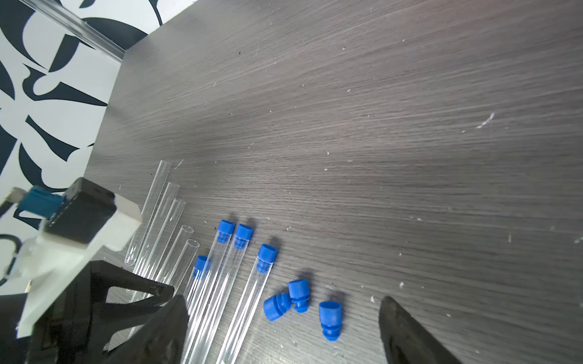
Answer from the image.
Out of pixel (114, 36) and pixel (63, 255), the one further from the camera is pixel (114, 36).
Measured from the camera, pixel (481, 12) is 16cm away.
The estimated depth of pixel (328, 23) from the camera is 24cm.
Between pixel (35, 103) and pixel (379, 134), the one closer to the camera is pixel (379, 134).
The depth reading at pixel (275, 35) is 29cm.
